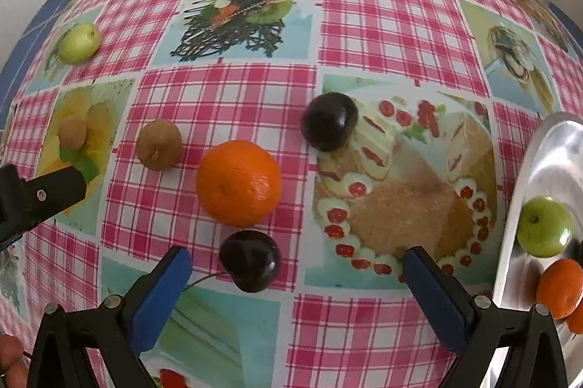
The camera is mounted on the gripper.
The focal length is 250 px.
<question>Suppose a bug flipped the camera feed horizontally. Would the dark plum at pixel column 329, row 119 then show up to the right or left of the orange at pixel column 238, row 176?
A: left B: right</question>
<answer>A</answer>
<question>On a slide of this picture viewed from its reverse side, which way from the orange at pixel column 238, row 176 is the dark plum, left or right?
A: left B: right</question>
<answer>A</answer>
